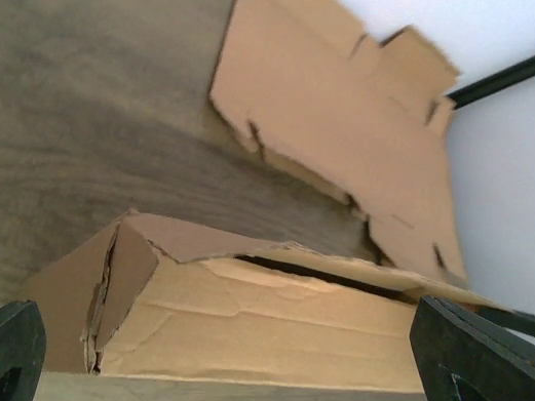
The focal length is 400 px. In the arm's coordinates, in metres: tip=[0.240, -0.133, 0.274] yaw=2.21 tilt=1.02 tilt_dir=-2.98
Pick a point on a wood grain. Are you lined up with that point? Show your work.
Wood grain: pixel (55, 48)
Where the gripper would land if lowered vertically: (105, 335)
Offset right in the picture: about -0.013 m
Offset up in the picture: about 0.265 m
Picture right, in the arm's axes = (cos(yaw), sin(yaw)) = (cos(2.21), sin(2.21)) = (-0.597, 0.803)
Picture up, in the arm's axes = (-sin(yaw), cos(yaw)) = (-0.803, -0.597)
Move = offset right * picture right + offset up * picture up = -0.013 * (-0.597, 0.803) + 0.265 * (-0.803, -0.597) = (-0.205, -0.169) m
Goal = tip + move = (0.240, -0.133) + (-0.205, -0.169) = (0.035, -0.302) m
Distance to move = sqrt((-0.205)^2 + (-0.169)^2) = 0.266 m
Lined up (within 0.02 m)? 0.266 >= 0.02, so no
